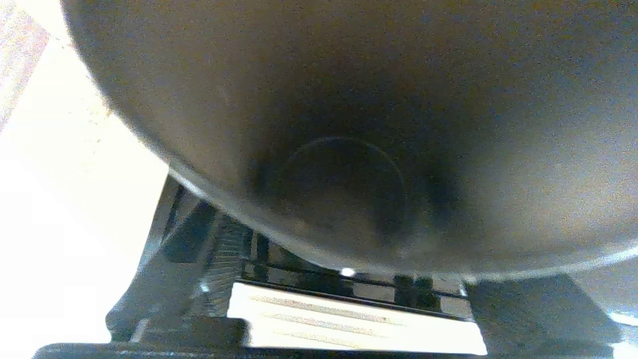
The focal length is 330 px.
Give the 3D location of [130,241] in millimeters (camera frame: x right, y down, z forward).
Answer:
(-115, 36, 196)

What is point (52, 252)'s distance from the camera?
0.612 ft

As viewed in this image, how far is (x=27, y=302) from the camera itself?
175 millimetres

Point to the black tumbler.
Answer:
(349, 150)

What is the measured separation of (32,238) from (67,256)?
0.80 inches

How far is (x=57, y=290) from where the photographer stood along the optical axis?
185 mm

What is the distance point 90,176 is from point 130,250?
0.055 metres

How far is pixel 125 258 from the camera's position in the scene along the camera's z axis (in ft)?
0.631

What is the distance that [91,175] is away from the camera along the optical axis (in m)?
0.204

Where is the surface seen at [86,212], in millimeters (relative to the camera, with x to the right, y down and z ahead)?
(-144, 19, 199)

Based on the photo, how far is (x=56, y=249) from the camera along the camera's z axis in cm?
18.8

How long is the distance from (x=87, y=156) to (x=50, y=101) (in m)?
0.036

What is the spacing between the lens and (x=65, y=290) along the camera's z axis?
18.5cm

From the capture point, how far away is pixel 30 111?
0.591ft

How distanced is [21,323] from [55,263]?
0.033 metres
